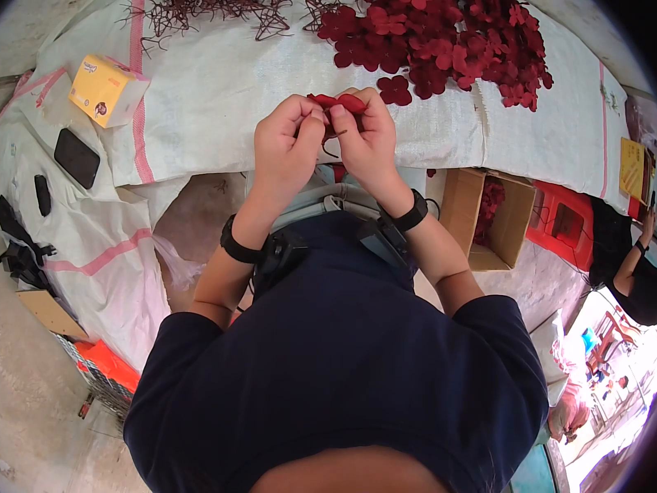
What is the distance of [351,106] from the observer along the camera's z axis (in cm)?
19.0

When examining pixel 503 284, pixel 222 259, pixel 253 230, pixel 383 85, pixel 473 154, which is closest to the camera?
pixel 253 230

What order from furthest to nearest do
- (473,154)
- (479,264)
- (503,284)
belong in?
1. (503,284)
2. (479,264)
3. (473,154)

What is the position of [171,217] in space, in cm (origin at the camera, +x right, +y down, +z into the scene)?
(-72.9, -14.3, 101.1)

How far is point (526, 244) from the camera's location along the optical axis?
3.822ft

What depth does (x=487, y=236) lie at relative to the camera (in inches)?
40.09

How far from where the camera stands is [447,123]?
0.33m

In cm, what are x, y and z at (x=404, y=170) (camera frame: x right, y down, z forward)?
(12.5, -12.2, 38.2)

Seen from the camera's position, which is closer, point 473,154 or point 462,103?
point 462,103

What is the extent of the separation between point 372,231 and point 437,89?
0.816ft

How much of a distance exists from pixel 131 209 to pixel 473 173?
1.06 m

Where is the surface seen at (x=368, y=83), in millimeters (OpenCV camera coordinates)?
(65, -238, 310)

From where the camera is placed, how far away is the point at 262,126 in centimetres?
18.7

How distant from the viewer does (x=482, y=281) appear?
1.18 metres

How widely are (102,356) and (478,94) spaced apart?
120.1 cm

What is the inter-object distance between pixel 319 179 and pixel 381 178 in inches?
8.16

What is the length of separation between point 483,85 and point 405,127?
18.6 centimetres

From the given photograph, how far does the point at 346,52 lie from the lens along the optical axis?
278 millimetres

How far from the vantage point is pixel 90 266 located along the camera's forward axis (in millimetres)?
433

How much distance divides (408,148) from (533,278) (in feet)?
5.25

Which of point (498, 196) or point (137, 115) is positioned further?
point (498, 196)

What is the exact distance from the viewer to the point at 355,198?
40.0cm

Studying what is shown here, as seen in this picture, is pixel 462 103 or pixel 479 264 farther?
pixel 479 264
